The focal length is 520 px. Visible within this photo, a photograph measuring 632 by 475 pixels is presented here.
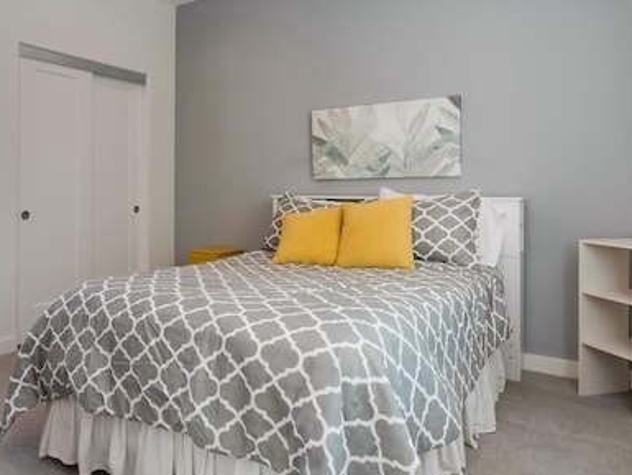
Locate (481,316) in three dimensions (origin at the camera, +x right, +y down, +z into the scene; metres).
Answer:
(0.72, 0.34, 2.47)

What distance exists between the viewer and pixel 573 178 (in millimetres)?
3092

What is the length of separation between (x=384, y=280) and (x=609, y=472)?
3.42 feet

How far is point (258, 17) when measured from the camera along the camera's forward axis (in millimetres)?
3981

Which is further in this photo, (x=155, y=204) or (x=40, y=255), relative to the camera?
(x=155, y=204)

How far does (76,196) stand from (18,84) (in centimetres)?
90

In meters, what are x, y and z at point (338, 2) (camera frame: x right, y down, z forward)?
(0.16, -1.68, 3.66)

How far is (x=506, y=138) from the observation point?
10.6 feet

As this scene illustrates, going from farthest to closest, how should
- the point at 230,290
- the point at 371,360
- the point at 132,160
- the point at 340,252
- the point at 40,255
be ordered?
the point at 132,160
the point at 40,255
the point at 340,252
the point at 230,290
the point at 371,360

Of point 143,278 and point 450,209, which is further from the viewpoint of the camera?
point 450,209

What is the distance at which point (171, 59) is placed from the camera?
4.38 meters

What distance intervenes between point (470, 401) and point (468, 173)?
1.54 meters

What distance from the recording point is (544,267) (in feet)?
10.6

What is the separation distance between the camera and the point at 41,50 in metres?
3.29

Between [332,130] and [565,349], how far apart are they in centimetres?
195

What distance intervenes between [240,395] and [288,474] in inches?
9.5

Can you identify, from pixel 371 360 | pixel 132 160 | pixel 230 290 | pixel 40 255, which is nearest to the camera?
pixel 371 360

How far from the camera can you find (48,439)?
1.98 meters

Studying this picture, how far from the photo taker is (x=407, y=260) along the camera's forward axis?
269 cm

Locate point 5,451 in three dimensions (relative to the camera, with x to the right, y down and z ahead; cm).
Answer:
(-126, 86, 203)

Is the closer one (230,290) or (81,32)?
(230,290)

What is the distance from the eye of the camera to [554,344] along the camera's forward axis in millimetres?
3236

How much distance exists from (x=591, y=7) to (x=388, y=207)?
1574 millimetres
